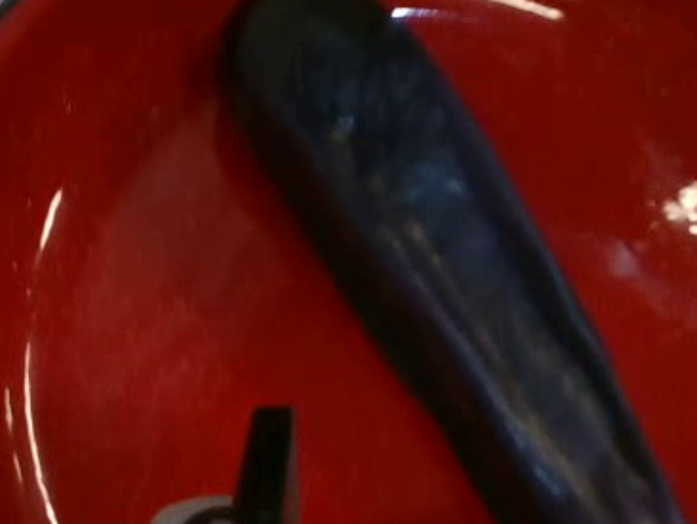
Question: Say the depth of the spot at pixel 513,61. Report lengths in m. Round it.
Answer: 0.28 m

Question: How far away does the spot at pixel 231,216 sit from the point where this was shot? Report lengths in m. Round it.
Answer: 0.26 m

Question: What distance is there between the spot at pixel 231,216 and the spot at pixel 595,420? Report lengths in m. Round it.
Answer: 0.09 m

